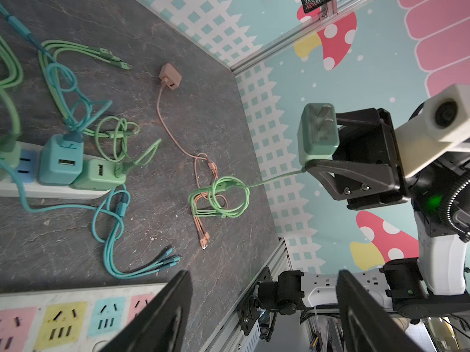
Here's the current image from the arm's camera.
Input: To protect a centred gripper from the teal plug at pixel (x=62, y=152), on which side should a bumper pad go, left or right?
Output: left
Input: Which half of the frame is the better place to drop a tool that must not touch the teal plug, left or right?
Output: right
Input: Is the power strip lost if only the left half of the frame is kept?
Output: no
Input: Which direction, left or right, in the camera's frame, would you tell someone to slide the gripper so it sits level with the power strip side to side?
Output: left
